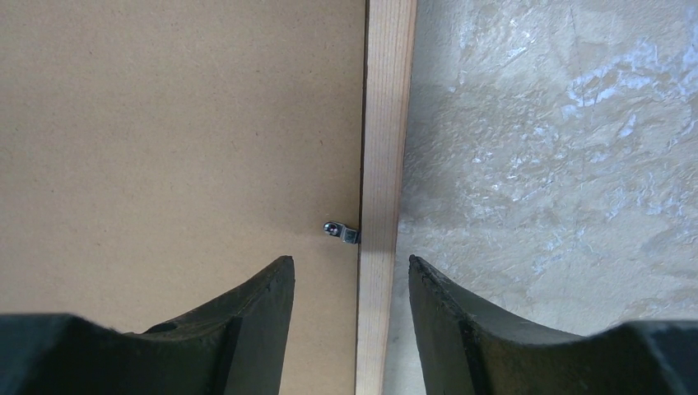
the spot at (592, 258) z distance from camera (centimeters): 16.5
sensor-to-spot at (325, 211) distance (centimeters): 16.7
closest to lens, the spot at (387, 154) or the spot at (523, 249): spot at (387, 154)
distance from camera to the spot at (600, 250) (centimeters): 16.2
